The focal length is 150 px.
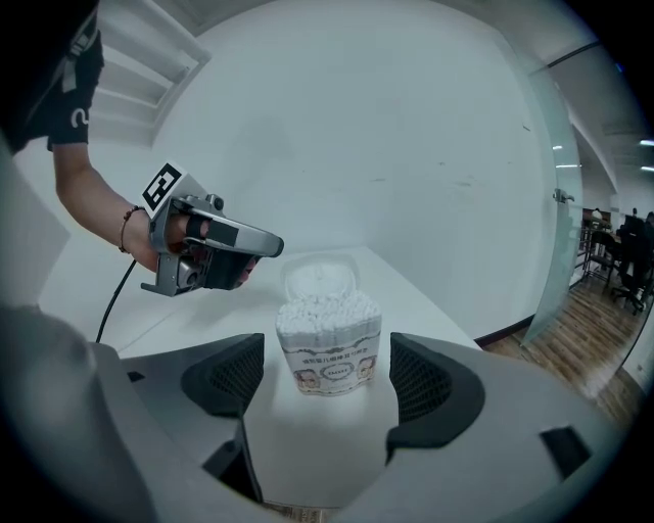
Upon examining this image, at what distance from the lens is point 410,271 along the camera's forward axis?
0.613 meters

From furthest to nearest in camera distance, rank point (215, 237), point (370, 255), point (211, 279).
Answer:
1. point (370, 255)
2. point (211, 279)
3. point (215, 237)

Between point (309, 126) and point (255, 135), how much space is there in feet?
0.754

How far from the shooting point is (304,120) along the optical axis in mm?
489

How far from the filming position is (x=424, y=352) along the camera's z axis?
5.4 centimetres

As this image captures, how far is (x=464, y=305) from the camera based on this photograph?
63.4 centimetres

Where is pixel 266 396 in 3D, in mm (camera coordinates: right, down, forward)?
(-57, 134, 115)

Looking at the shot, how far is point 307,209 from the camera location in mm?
589

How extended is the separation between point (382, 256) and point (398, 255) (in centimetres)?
6.5

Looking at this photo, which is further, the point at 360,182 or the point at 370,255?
the point at 360,182

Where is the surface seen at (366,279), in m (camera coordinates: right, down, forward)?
(0.089, 0.045, 0.328)

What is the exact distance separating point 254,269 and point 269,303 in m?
0.241

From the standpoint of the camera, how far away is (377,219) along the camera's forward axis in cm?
57.2

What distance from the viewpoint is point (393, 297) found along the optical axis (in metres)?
0.248

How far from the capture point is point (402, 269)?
24.19 inches

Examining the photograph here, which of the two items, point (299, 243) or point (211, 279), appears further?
point (299, 243)

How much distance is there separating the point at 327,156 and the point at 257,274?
1.608 feet

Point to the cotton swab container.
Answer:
[329, 342]
